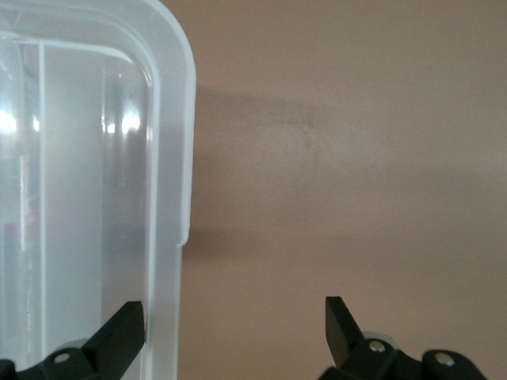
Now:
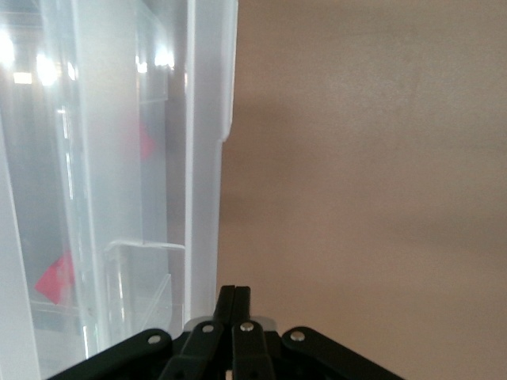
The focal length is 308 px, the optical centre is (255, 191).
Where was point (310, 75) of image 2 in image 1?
[228, 157]
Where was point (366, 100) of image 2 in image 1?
[277, 178]
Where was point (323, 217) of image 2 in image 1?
[247, 283]
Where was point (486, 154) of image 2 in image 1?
[375, 219]
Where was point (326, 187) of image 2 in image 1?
[248, 255]
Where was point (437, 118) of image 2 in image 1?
[336, 191]
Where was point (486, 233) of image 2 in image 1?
[384, 285]
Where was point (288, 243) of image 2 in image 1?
[216, 312]
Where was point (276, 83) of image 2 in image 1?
[198, 164]
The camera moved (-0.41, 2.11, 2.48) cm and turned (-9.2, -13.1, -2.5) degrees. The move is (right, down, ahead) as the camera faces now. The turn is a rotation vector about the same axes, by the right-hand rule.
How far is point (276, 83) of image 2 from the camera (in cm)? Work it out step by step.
In image 1: (198, 164)
Lens distortion: small
Corrected for the turn = (198, 164) rotated by (9.2, 13.1, 2.5) degrees = (271, 113)
Shift in y = 113 - 83 = 30 px
Pixels from centre = 113 - 191 = -78 px
Depth = (focal length × move down - pixels from centre × move ahead) / shift = (308 × 2.11 - (-78) × 2.48) / 30 = (649.88 - (-193.44)) / 30 = 843.32 / 30 = 28.1 cm
